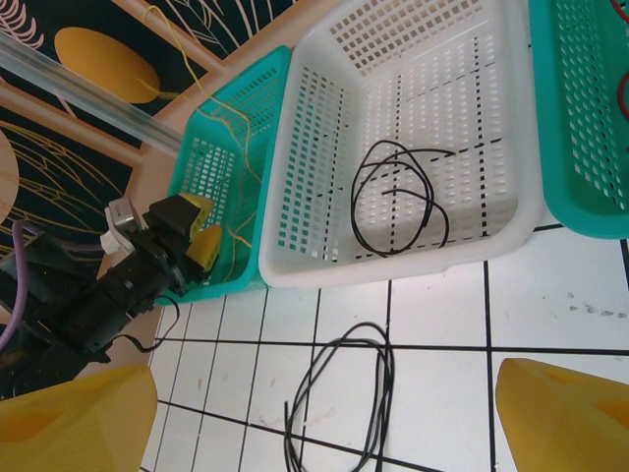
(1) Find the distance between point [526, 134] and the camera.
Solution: 25.0 centimetres
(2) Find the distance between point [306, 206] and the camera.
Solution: 44.7 centimetres
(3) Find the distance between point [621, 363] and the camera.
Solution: 26.1 centimetres
